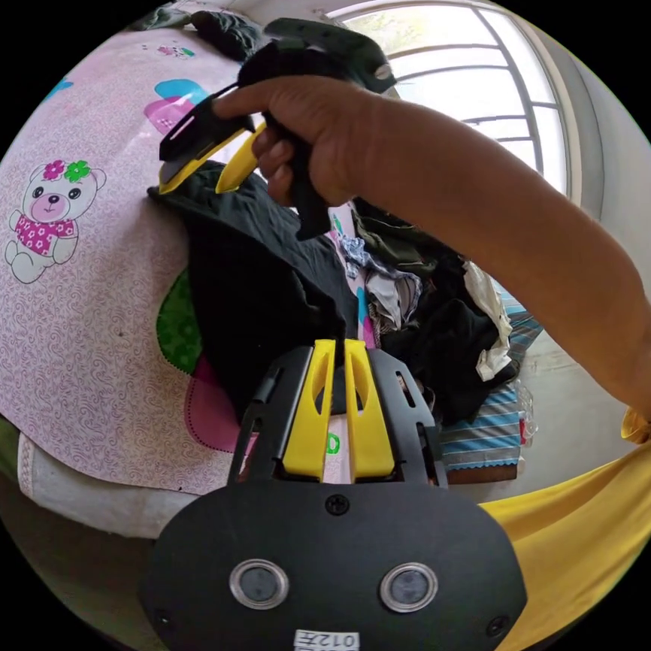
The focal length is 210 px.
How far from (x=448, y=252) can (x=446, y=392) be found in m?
0.747

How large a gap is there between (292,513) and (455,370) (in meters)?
1.185

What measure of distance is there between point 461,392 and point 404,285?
0.747m

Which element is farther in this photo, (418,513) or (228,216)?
(228,216)

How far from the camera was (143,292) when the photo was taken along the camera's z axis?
0.184m

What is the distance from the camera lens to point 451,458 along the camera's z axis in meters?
1.256

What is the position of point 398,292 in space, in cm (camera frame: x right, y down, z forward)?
(32.7, -15.4, 91.5)

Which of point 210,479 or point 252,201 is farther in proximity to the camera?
point 252,201

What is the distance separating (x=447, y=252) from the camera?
927 mm

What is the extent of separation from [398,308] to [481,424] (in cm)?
133.4

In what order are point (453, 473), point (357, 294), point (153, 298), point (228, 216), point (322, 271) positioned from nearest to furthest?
point (153, 298) → point (228, 216) → point (322, 271) → point (357, 294) → point (453, 473)

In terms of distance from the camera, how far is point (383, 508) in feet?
0.135

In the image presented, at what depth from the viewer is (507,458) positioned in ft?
3.388

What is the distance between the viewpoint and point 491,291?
0.988 meters

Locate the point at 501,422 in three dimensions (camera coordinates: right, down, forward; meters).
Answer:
(1.415, 0.743, 1.226)

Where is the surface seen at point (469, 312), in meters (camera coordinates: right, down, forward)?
(0.672, -0.074, 0.859)

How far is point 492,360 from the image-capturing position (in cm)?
100.3

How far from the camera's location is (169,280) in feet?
0.693

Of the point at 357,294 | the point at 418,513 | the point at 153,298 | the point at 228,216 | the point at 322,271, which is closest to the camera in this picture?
the point at 418,513

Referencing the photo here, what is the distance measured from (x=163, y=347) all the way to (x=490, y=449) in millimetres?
1985

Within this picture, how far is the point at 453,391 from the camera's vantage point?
41.38 inches

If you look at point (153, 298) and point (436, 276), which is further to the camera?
point (436, 276)

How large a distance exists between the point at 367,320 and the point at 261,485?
77.8 centimetres
